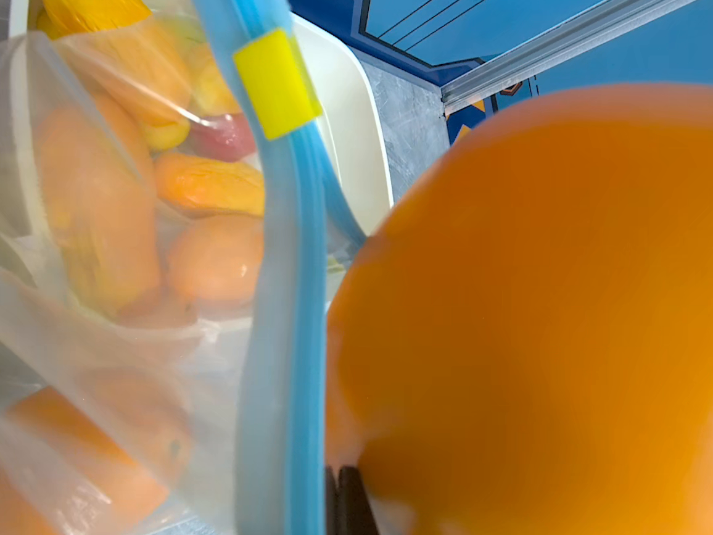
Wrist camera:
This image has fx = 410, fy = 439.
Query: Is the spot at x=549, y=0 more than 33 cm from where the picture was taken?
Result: Yep.
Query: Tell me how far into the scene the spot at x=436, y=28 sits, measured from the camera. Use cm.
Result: 65.0 cm.
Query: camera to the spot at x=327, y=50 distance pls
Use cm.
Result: 46.6 cm.
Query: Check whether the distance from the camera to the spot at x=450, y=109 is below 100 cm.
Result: Yep.
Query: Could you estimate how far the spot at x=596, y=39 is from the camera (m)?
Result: 0.688 m.
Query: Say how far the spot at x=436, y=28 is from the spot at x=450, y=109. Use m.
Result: 0.225 m.
